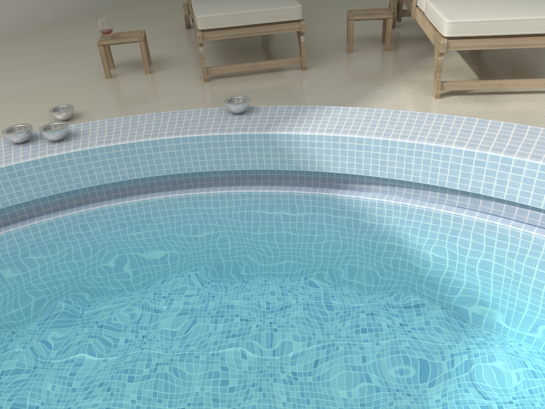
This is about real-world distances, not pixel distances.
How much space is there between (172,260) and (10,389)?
75 centimetres

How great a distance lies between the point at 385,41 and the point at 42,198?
279cm

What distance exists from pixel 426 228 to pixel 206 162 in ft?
3.63

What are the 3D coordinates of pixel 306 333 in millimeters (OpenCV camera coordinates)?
(118, 450, 1646)

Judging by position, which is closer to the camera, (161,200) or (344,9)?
(161,200)

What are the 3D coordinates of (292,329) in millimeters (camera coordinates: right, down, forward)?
(72, 442, 1665)

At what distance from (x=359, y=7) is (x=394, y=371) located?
14.4 ft

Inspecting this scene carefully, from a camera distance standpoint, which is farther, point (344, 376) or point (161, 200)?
point (161, 200)

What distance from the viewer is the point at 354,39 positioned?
3934 mm

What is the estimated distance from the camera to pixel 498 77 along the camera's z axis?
295 cm

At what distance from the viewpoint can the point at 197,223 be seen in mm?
2259

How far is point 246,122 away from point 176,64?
60.0 inches

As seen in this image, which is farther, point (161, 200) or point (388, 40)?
point (388, 40)

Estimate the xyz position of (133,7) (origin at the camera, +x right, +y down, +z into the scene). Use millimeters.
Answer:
(-1717, -2435, 5843)

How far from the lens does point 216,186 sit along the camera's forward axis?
2.54 m

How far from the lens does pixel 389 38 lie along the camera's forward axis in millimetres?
3522

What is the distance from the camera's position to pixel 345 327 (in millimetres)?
1657

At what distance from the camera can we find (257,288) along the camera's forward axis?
6.08ft

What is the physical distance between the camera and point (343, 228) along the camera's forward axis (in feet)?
7.06

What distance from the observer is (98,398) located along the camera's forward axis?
1.48 m

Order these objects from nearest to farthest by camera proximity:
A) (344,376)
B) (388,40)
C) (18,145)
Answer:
(344,376) → (18,145) → (388,40)

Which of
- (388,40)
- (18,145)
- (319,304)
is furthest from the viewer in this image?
(388,40)

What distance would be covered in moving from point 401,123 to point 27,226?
1.89 metres
